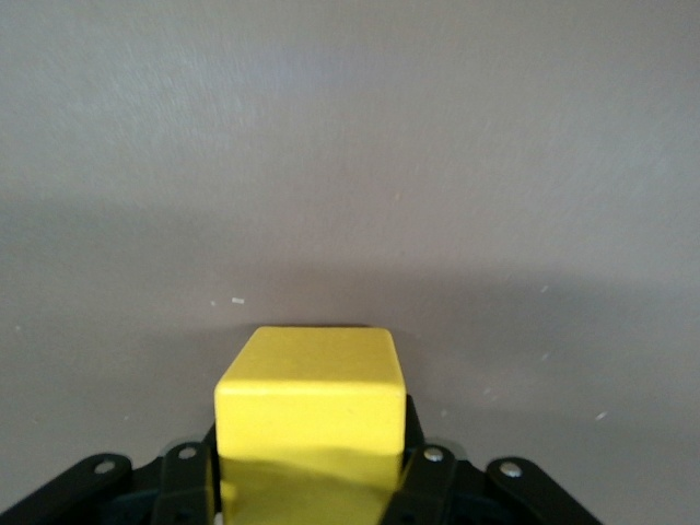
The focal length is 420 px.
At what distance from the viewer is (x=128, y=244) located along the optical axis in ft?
0.509

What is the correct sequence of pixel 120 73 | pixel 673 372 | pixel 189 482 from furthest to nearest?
pixel 673 372 → pixel 120 73 → pixel 189 482

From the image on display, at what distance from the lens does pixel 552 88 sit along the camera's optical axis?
5.91 inches

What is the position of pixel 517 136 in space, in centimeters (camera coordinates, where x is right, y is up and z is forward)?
(6.0, 4.6, 15.2)

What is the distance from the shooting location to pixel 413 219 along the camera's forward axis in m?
0.156

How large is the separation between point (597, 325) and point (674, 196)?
2.19 inches

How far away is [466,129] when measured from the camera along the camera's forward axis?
5.97 inches

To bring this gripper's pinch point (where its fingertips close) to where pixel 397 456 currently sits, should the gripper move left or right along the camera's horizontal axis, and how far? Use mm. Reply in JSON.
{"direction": "right", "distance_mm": 23}

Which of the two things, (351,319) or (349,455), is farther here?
(351,319)

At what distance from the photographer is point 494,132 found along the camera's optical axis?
15.2 centimetres

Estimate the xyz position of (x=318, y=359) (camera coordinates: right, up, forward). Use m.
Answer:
(-0.010, -0.029, 0.128)

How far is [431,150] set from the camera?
6.00 inches

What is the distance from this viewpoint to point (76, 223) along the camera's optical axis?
0.154 m

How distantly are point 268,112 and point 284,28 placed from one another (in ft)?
0.094

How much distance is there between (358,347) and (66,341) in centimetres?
11.3

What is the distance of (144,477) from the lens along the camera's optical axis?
11.3 centimetres

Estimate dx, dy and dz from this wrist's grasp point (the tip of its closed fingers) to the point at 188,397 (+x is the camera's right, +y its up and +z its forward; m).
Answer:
(-0.053, 0.008, 0.001)

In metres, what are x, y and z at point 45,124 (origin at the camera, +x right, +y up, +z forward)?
(-0.109, 0.050, 0.148)

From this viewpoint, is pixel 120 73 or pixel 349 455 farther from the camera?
pixel 120 73

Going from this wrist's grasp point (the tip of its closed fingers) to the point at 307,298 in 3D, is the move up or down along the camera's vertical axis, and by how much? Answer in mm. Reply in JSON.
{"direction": "up", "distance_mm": 47}

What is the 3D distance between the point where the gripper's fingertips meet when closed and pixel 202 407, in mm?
48

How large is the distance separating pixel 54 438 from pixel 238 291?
96 mm

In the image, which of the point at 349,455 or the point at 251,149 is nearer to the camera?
the point at 349,455

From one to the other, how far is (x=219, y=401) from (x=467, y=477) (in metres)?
0.068

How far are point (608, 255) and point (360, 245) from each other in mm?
95

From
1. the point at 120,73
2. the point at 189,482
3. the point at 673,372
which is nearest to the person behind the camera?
the point at 189,482

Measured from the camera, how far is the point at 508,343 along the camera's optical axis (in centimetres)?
16.4
